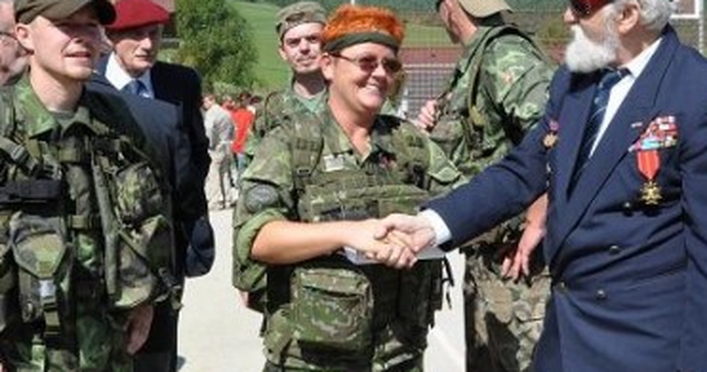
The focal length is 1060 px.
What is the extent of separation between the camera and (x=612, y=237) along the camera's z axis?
103 inches

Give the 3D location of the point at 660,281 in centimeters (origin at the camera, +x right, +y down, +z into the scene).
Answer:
(74, 23, 258)

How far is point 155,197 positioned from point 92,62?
16.3 inches

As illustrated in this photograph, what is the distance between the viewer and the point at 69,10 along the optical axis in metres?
2.71

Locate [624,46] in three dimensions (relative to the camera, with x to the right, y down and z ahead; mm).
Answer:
(678, -349, 2700)

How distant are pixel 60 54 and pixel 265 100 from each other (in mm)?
2512

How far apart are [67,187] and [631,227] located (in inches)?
56.8

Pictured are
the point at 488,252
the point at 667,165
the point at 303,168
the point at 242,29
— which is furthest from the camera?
the point at 242,29

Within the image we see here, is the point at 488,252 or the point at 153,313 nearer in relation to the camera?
the point at 153,313

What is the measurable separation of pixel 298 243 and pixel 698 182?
1033 mm

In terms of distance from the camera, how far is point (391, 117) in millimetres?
3327

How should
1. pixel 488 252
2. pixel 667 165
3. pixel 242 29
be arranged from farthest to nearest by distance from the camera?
pixel 242 29
pixel 488 252
pixel 667 165

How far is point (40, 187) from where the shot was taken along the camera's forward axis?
2.65 m

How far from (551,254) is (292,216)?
75cm

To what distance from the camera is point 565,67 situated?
9.87ft

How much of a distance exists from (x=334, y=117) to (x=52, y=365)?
1.09 m

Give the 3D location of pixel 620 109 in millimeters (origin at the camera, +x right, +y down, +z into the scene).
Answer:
(658, -188, 2653)

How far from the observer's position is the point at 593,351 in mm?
2659

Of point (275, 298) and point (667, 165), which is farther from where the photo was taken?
point (275, 298)

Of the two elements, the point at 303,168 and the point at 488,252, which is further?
the point at 488,252

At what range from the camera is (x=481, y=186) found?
3.03 m

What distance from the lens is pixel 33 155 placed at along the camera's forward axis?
2724 mm

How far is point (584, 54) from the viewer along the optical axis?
2755 mm
